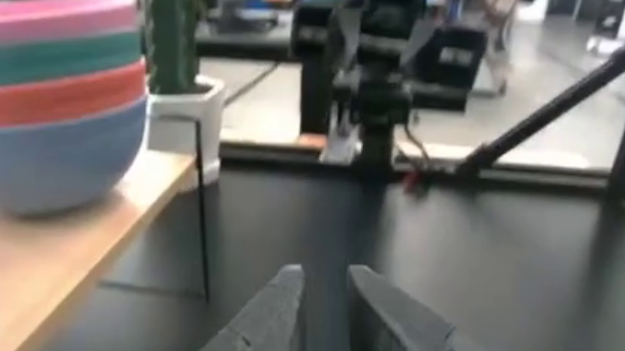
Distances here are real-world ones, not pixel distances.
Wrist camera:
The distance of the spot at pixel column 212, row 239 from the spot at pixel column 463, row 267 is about 29.5 centimeters.
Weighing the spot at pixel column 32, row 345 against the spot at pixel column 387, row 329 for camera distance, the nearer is the spot at pixel column 387, row 329.
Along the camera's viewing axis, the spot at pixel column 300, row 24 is 49.7 centimeters out.
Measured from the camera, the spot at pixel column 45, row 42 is 24.4 centimeters away.
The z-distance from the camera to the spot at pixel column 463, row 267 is 54.9 centimeters.
